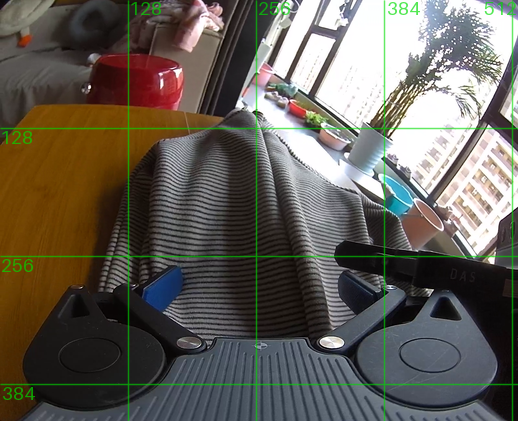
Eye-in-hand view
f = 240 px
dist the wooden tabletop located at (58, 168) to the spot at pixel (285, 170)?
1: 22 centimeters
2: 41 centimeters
1
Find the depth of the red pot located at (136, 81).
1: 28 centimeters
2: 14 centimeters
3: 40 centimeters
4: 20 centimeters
3
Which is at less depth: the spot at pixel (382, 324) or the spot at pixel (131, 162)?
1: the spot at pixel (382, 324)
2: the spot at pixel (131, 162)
1
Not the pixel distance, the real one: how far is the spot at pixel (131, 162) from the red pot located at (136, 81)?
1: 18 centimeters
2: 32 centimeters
2
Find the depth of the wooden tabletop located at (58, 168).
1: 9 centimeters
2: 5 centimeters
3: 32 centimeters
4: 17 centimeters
4
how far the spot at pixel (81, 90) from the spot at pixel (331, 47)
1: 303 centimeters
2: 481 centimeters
1
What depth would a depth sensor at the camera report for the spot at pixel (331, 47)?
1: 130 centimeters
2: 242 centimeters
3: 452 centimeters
2
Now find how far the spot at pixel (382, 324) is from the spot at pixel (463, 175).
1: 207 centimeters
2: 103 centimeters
1
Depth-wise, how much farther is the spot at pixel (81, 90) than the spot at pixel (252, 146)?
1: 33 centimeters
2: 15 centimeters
2
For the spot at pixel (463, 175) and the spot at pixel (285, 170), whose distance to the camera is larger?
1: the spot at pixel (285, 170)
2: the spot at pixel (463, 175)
2
